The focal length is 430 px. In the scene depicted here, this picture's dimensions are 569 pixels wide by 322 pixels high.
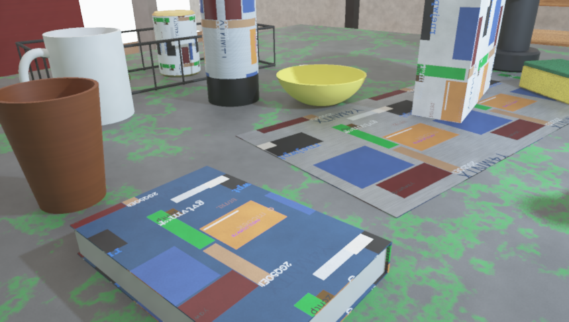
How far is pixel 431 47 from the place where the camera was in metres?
0.511

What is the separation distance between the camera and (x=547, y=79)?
615 mm

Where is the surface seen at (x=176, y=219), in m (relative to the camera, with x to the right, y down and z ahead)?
(-0.074, 0.040, 0.291)

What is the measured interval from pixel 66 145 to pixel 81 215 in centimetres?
6.0

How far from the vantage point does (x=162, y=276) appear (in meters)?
0.238

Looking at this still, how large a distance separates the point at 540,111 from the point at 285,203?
43.4cm

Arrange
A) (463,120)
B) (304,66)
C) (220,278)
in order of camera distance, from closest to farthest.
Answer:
(220,278) < (463,120) < (304,66)

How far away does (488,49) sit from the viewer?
579 mm

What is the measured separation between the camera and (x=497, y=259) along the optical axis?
0.285m

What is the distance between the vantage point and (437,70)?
51.6cm

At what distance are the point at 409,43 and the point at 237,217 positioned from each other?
902 millimetres

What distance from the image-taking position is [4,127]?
1.026ft

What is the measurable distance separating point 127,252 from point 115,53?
1.144 ft

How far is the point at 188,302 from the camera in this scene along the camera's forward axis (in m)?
0.219

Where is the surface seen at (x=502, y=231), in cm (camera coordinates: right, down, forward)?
(16.2, 5.2, 31.5)

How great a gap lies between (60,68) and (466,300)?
495 millimetres

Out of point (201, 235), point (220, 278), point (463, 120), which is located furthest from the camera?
point (463, 120)

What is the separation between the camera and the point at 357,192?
37.0 cm

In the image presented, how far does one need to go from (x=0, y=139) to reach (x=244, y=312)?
0.436 meters

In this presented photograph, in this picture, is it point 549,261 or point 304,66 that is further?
point 304,66

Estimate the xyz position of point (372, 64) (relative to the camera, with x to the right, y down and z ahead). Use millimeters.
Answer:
(175, -192, 845)

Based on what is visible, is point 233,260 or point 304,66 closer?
point 233,260
